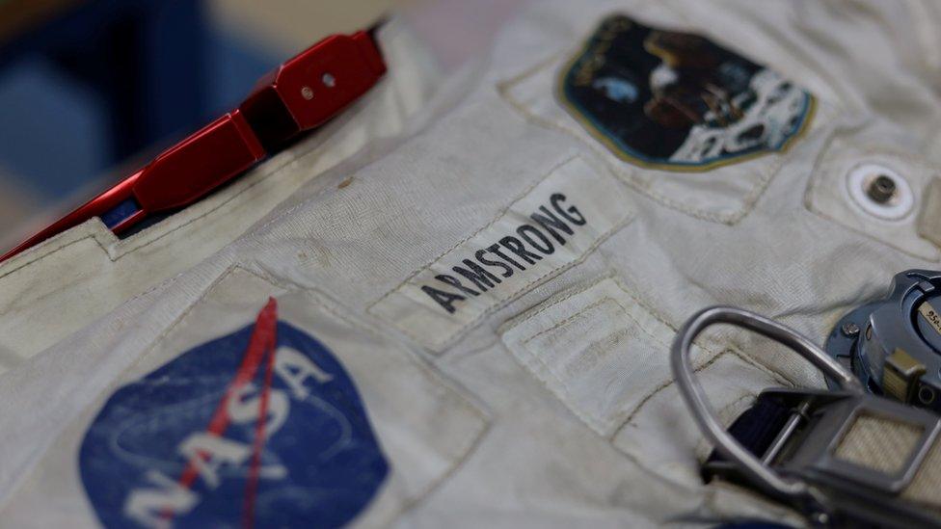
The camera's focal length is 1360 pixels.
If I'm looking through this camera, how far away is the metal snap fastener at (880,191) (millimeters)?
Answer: Approximately 555 mm.
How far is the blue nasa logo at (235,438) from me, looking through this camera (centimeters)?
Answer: About 42 cm.
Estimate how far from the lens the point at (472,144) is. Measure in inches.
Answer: About 21 in.
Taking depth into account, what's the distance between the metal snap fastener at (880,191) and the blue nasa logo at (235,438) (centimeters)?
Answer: About 29 cm, straight-line.
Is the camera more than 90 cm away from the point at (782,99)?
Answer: No
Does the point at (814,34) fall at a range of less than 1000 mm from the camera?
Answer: Yes
